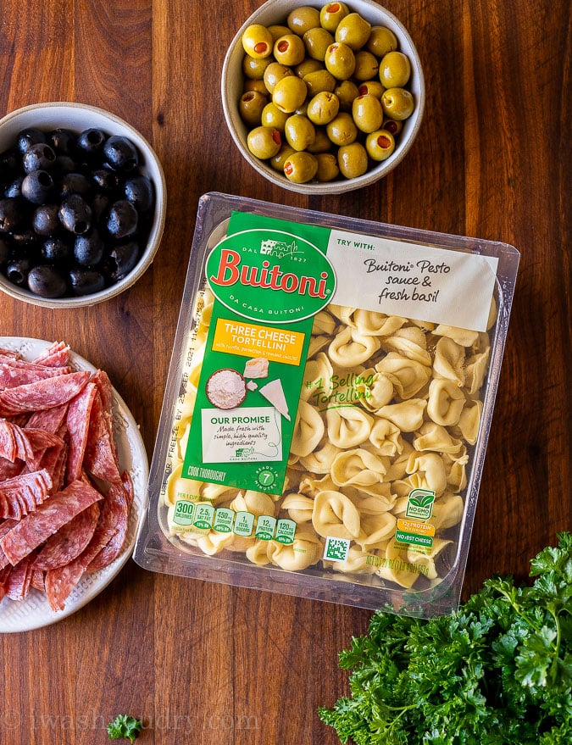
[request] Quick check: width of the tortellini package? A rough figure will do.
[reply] 20 centimetres
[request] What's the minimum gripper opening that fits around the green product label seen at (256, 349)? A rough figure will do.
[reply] 6 centimetres
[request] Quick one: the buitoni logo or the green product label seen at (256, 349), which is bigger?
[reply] the green product label
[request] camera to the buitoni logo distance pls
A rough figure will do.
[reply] 63 centimetres
